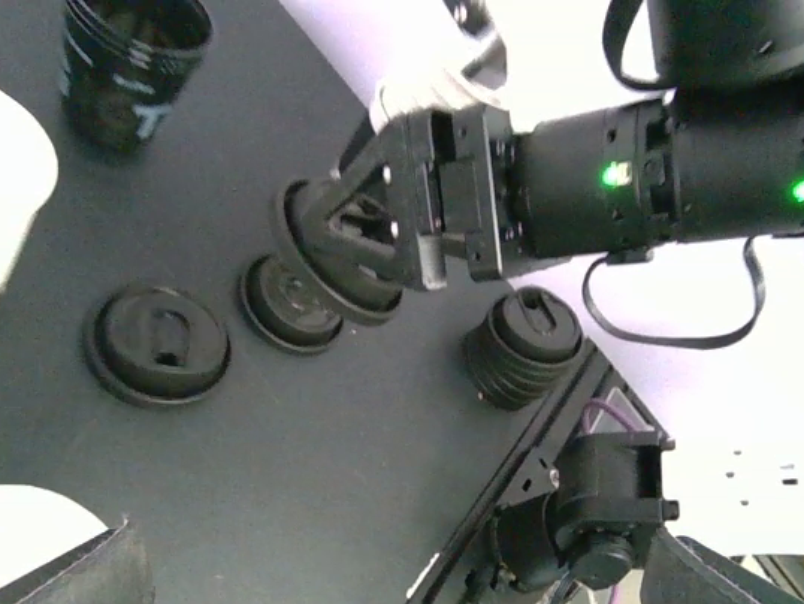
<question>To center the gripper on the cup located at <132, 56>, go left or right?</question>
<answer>Left</answer>
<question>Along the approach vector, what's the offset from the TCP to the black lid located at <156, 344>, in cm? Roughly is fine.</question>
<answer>About 25 cm</answer>
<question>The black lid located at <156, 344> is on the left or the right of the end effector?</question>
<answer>Left</answer>
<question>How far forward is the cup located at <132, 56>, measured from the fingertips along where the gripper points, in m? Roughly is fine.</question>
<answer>About 0.32 m</answer>
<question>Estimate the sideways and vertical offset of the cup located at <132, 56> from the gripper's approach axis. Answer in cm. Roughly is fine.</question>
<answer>Left: 16 cm / up: 9 cm</answer>
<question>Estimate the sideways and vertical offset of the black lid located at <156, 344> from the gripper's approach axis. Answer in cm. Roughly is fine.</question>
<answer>Left: 15 cm / down: 7 cm</answer>
